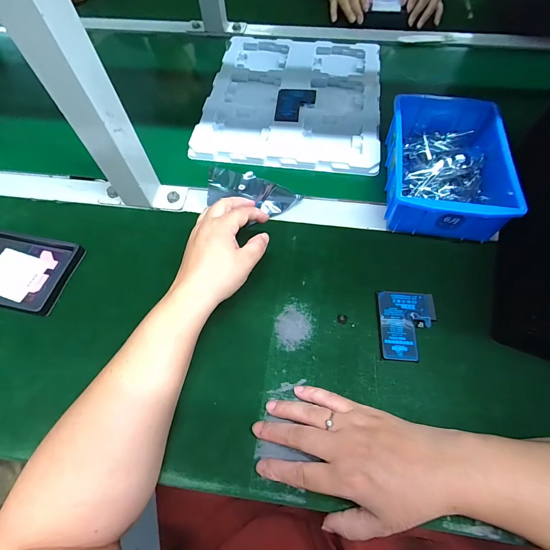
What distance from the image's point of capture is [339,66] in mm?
563

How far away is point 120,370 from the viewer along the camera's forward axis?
252 mm

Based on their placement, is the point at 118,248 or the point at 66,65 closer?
the point at 66,65

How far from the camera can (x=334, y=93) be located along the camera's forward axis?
0.527 m

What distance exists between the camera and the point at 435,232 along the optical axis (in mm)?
383

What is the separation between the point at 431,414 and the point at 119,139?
0.418 metres

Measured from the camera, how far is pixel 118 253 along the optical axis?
0.395 metres

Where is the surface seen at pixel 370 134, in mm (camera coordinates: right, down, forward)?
(143, -212, 470)

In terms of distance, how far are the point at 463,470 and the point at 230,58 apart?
68.3 cm

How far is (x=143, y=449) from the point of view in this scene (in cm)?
24.2

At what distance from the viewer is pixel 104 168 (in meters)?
0.369

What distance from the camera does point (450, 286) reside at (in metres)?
0.342

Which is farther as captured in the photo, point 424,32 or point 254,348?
point 424,32

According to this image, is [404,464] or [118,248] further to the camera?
[118,248]

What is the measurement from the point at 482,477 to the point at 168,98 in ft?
4.504

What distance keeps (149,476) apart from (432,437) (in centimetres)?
22.7

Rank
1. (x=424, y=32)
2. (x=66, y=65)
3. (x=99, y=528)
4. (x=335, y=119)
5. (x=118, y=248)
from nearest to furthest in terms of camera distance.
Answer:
1. (x=99, y=528)
2. (x=66, y=65)
3. (x=118, y=248)
4. (x=335, y=119)
5. (x=424, y=32)

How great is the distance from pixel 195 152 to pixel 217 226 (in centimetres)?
22.2

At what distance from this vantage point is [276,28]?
25.07 inches

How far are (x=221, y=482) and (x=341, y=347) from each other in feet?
0.542

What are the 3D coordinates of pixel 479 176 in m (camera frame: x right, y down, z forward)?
(0.260, -0.126, 0.397)

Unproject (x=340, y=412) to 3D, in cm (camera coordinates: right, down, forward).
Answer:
(5.8, 12.1, 27.6)

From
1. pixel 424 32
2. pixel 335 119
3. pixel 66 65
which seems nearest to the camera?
pixel 66 65
